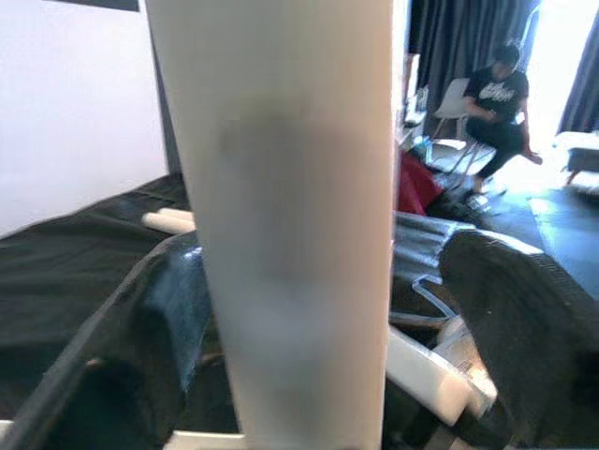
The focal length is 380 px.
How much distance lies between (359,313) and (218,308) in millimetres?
28

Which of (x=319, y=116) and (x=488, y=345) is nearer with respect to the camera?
(x=319, y=116)

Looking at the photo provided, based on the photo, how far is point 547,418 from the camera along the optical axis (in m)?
0.062

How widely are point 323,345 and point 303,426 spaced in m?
0.022

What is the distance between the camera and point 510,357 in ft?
0.230

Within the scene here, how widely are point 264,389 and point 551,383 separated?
0.170 ft

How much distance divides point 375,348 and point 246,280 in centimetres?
2.9

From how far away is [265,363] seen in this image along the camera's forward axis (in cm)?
7.5

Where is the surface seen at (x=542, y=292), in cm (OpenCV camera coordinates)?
(4.1, 1.2, 6.5)

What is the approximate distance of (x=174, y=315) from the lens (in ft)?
0.240

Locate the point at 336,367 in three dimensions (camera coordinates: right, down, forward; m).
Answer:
(0.007, 0.027, 0.073)

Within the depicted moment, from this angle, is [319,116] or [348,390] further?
[348,390]

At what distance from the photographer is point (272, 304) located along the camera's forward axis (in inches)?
2.69

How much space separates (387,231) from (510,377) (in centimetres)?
3.6

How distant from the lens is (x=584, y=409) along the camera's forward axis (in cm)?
5.8

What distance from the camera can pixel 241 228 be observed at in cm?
6.4

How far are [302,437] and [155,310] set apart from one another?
4.2cm

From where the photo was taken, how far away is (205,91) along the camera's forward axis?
0.058m

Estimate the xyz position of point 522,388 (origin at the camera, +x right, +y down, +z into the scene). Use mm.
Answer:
(39, 29, 68)

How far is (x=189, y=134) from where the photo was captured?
0.063 m
